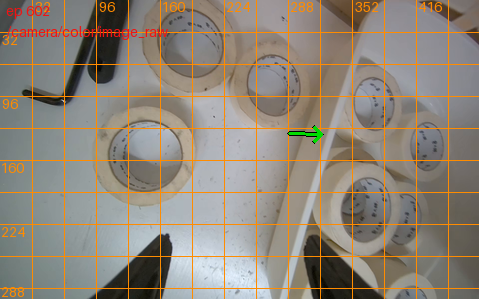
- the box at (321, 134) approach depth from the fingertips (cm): 12
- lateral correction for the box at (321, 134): right
